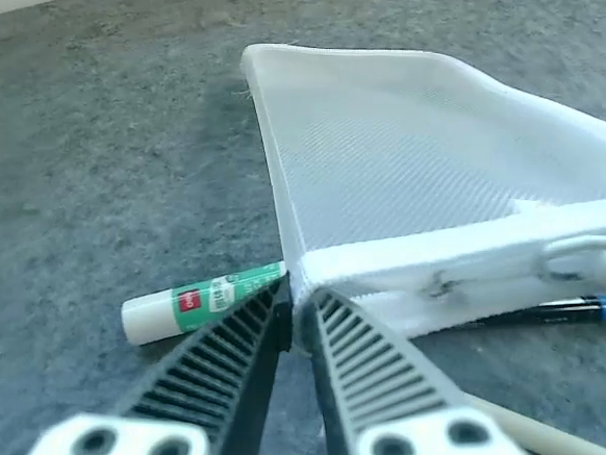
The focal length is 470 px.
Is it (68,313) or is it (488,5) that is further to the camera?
(488,5)

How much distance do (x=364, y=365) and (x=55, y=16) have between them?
0.408 meters

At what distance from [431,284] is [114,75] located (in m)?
0.285

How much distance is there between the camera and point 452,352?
200mm

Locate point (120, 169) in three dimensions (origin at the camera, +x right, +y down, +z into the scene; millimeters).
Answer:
(-105, -34, 272)

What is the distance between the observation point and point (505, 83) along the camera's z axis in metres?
0.300

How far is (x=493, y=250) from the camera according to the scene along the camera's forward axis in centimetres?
12.4

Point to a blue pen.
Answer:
(573, 306)

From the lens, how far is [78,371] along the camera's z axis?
0.668ft

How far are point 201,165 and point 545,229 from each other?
19.3cm

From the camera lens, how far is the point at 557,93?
291 mm

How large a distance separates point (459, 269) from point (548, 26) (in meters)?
0.293

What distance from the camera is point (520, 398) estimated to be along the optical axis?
0.617ft

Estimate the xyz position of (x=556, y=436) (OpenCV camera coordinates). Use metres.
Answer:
(0.093, 0.077, 0.174)

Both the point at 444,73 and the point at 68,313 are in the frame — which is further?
the point at 444,73

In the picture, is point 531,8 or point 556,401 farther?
point 531,8

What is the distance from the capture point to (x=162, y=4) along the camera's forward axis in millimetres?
381

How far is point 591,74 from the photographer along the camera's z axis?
300 mm
